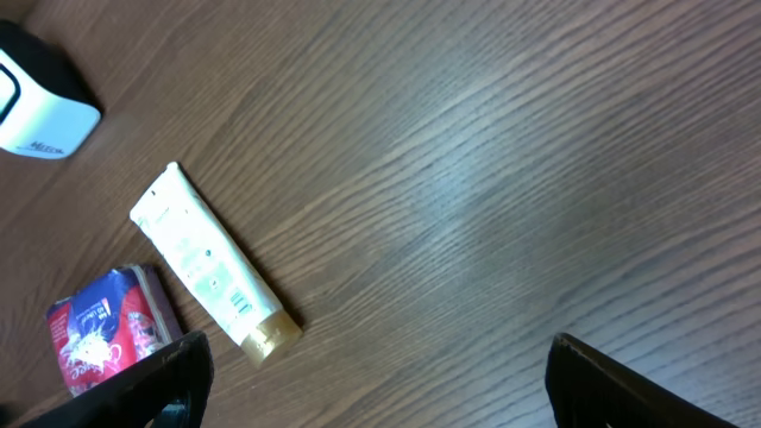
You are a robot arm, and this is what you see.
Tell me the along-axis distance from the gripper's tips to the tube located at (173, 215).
261 millimeters
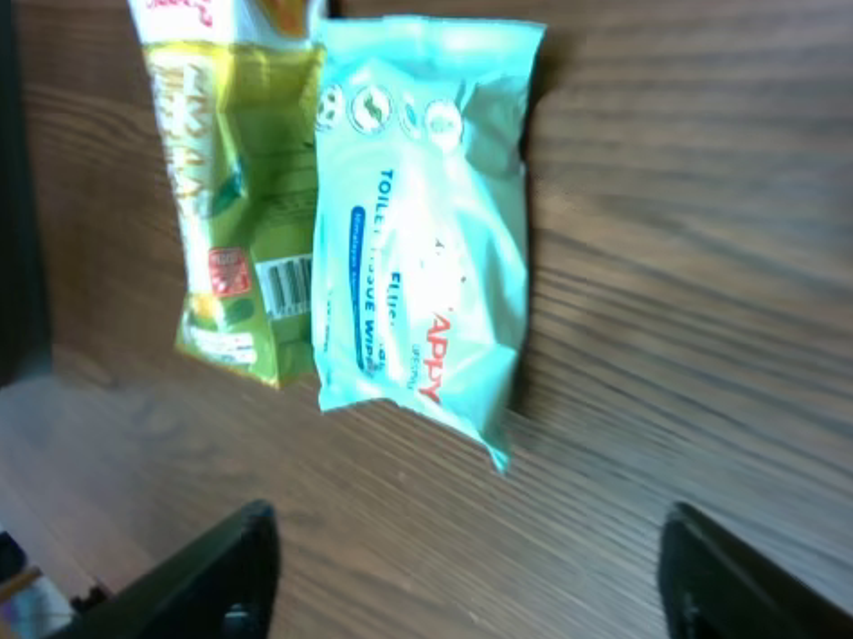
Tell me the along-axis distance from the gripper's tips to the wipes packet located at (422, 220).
82 millimeters
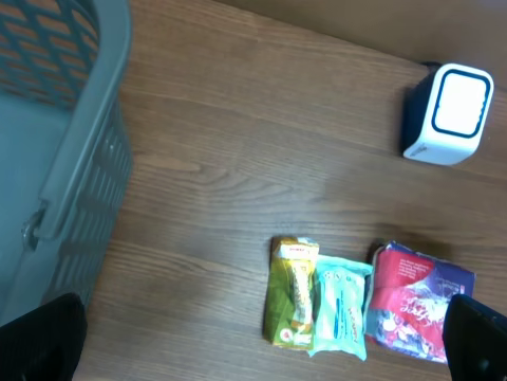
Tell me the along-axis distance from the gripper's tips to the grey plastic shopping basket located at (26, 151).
331 millimeters
